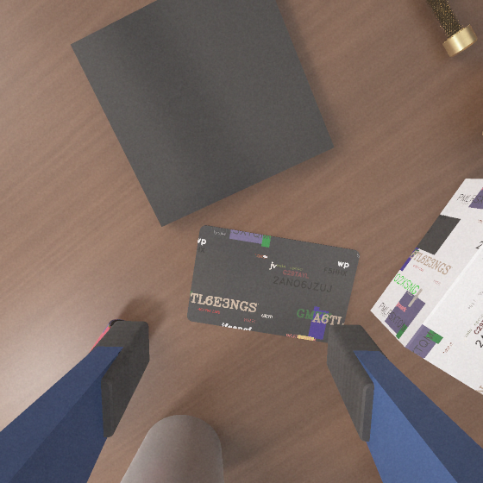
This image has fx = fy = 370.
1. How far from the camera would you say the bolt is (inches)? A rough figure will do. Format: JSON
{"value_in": 7}
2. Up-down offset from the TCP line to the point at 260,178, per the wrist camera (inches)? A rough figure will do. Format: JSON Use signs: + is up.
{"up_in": 2}
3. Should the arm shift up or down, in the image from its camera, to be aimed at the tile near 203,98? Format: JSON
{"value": "up"}
